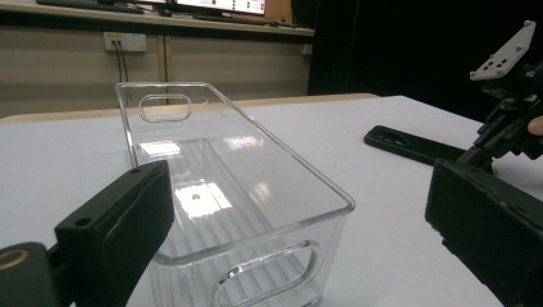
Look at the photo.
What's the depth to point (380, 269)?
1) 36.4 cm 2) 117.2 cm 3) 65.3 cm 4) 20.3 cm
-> 4) 20.3 cm
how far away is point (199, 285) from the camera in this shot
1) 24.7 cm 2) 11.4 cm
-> 2) 11.4 cm
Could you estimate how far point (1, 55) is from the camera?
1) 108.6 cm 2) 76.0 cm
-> 1) 108.6 cm
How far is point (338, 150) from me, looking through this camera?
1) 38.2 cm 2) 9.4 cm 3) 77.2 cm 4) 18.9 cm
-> 1) 38.2 cm
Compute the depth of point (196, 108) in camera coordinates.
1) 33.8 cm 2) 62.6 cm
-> 1) 33.8 cm
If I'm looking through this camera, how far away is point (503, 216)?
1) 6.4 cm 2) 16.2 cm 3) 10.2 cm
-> 1) 6.4 cm
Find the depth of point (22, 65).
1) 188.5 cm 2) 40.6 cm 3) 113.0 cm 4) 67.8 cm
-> 3) 113.0 cm
